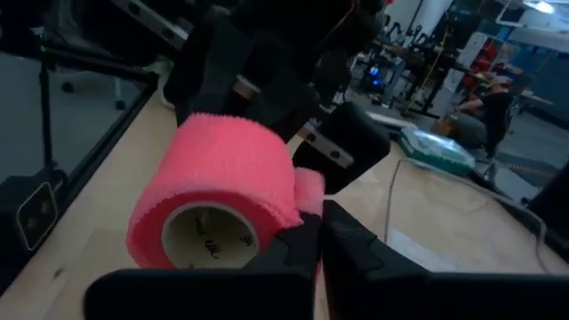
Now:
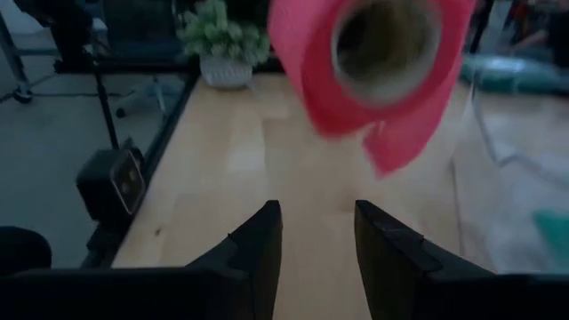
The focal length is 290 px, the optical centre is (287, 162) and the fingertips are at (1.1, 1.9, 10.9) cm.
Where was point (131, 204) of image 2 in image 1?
[34, 239]
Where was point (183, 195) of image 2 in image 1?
[99, 232]
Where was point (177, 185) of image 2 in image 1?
[97, 217]
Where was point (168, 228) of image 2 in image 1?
[69, 270]
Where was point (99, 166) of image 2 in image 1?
[7, 199]
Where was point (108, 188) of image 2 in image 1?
[10, 224]
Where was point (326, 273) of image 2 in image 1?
out of view
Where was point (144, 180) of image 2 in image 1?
[59, 209]
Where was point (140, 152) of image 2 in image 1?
[64, 173]
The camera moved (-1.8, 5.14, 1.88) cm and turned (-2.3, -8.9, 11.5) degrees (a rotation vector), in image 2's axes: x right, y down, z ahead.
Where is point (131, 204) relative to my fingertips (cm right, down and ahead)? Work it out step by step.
In image 1: (34, 239)
Lens distortion: small
Without the rotation = (34, 239) rotated by (2.3, 8.9, -11.5) degrees = (123, 258)
Shift in y = 258 − 204 = 54 px
Pixels from centre = 258 − 162 = 96 px
Depth = (focal length × move down − pixels from centre × move ahead) ÷ shift = (290 × 5.14 − 96 × 1.88) ÷ 54 = (1490.6 − 180.48) ÷ 54 = 1310.12 ÷ 54 = 24.3 cm
Right of the camera ≈ -13.3 cm
Down from the camera ≈ 3.5 cm
Offset = (right, down, depth) − fingertips = (-13.3, 3.5, 24.3) − (1.1, 1.9, 10.9) = (-14.4, 1.6, 13.4) cm
Between the fingers? no
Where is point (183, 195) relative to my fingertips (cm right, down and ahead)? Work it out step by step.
In image 1: (99, 232)
Lens distortion: small
Without the rotation = (99, 232) rotated by (2.3, 8.9, -11.5) degrees = (173, 244)
Shift in y = 244 − 195 = 49 px
Pixels from centre = 244 − 162 = 82 px
Depth = (focal length × move down − pixels from centre × move ahead) ÷ shift = (290 × 5.14 − 82 × 1.88) ÷ 49 = (1490.6 − 154.16) ÷ 49 = 1336.44 ÷ 49 = 27.3 cm
Right of the camera = (x − centre x) × depth ÷ focal length = (183 − 287) × 27.3 ÷ 290 = -9.8 cm
Down from the camera = (y − centre y) × depth ÷ focal length = (195 − 162) × 27.3 ÷ 290 = 3.1 cm
Offset = (right, down, depth) − fingertips = (-9.8, 3.1, 27.3) − (1.1, 1.9, 10.9) = (-10.9, 1.2, 16.4) cm
Between the fingers? no
